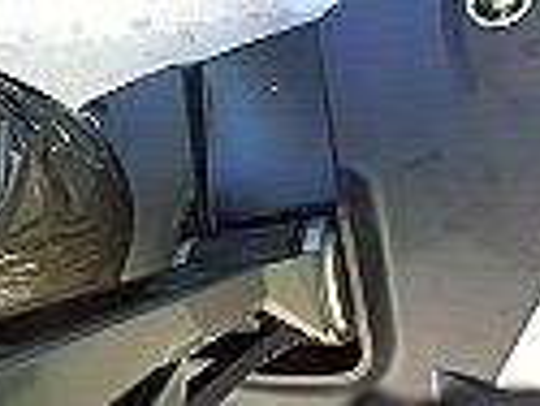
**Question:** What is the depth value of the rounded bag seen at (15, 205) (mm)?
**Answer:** About 269 mm.

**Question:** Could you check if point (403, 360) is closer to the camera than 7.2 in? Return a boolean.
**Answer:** False

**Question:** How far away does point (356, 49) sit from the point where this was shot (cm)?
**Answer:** About 42.7 cm.

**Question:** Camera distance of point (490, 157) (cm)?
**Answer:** About 39.0 cm.

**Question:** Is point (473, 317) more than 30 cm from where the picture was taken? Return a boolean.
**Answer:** True

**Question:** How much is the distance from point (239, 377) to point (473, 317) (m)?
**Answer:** About 0.257 m.

